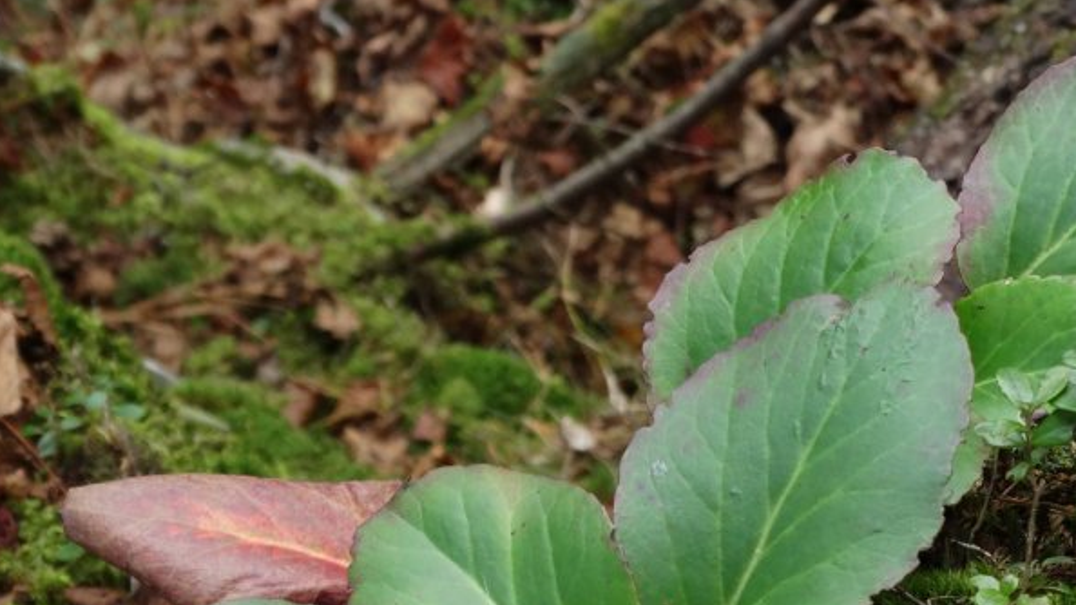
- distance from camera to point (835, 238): 23.7 inches
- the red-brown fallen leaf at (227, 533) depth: 24.0 inches
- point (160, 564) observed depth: 23.6 inches
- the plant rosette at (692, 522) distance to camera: 22.6 inches
